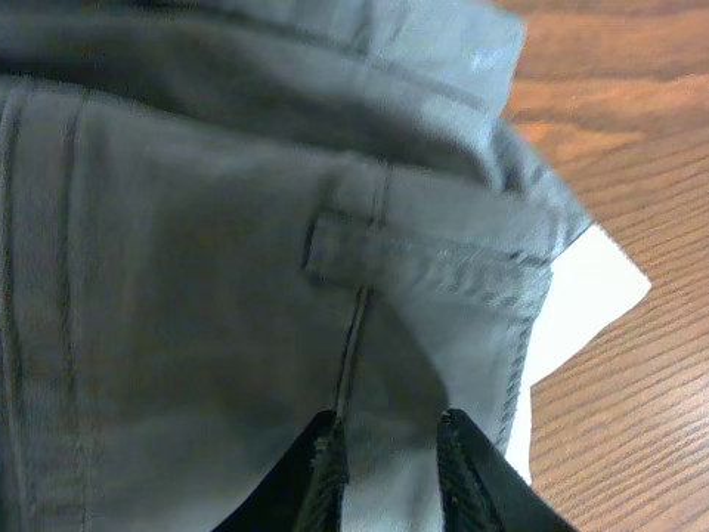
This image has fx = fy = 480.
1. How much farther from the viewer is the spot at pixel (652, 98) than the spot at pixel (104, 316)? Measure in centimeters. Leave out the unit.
8.0
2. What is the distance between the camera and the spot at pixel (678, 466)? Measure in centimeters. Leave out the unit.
17.9
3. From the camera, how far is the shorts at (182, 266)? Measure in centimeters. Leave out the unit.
10.5
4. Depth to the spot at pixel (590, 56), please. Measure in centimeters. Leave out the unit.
17.3
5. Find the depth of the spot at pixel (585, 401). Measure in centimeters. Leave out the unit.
16.8
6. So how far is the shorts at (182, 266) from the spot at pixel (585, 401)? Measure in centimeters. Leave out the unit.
14.4
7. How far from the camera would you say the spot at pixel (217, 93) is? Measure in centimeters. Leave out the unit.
12.9
